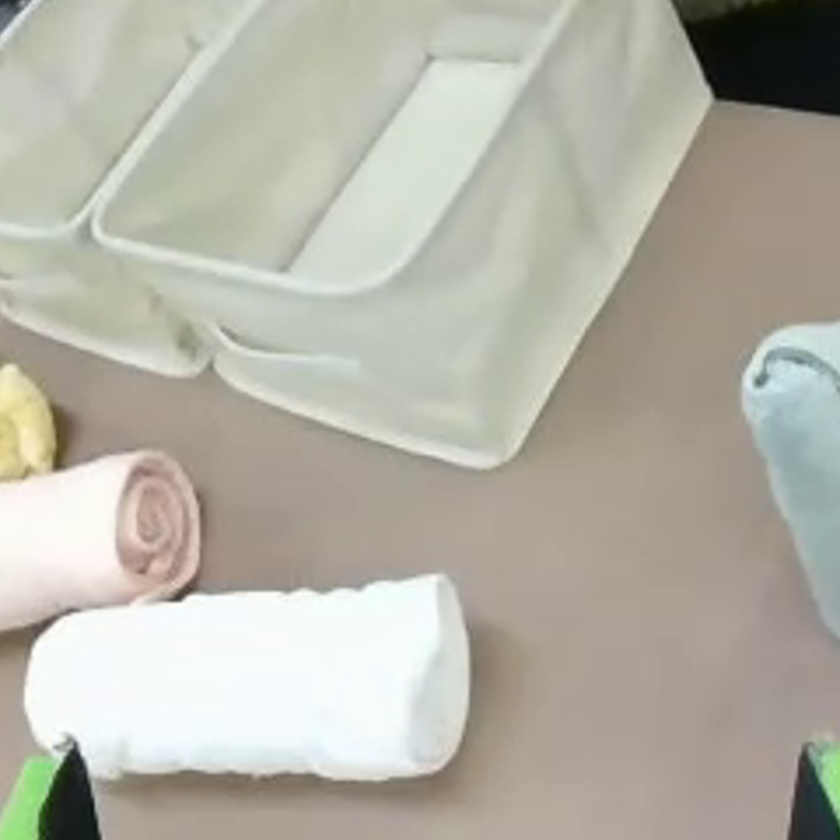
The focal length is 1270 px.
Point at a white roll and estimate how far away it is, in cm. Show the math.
Position in the image: (225, 684)
Opposite edges: (239, 592), (255, 774)
Size in the image = √((255 - 239)² + (774 - 592)²) = 183 px
True size ≈ 8.3 cm
Depth = focal length · true size / size in the image = 1270 · 8.3 / 183 = 57.6 cm
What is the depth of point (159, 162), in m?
0.684
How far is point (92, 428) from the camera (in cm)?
78.4
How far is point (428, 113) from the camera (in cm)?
80.9
